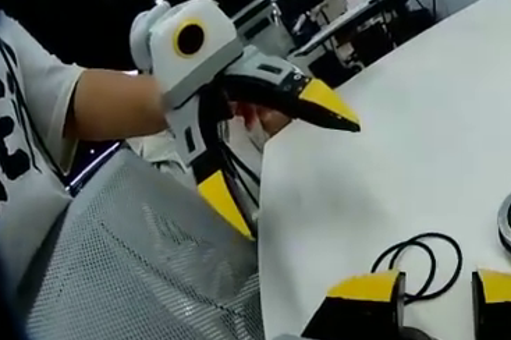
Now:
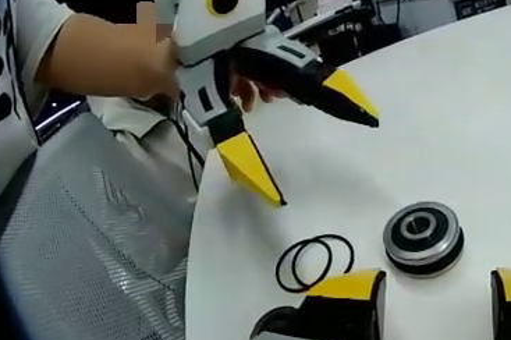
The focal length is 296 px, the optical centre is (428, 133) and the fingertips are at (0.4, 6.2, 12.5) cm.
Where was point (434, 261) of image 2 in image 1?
out of view
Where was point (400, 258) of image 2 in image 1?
out of view
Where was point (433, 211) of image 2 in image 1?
out of view
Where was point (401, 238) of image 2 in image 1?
out of view
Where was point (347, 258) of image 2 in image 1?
[453, 256]
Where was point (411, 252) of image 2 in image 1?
out of view
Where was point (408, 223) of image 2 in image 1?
out of view
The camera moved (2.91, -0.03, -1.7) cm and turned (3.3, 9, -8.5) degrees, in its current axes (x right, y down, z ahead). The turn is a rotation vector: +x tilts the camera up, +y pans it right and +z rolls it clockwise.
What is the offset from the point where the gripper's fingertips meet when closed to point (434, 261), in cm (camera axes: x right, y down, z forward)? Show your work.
Same point in image 1: out of view, so can't triangulate
Depth: about 13.7 cm
Right of the camera: about 0.3 cm
Down from the camera: about 6.3 cm
From the fingertips = (right, down, depth) - fingertips = (0.3, 6.3, 13.7) - (0.4, 6.2, 12.5) = (-0.1, 0.1, 1.2) cm
Between the fingers? maybe
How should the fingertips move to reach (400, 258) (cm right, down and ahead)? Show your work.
Same point in image 1: out of view, so can't triangulate
Depth: about 14.1 cm
Right of the camera: about -1.4 cm
Down from the camera: about 6.3 cm
From the fingertips = (right, down, depth) - fingertips = (-1.4, 6.3, 14.1) - (0.4, 6.2, 12.5) = (-1.8, 0.1, 1.6) cm
Between the fingers? no
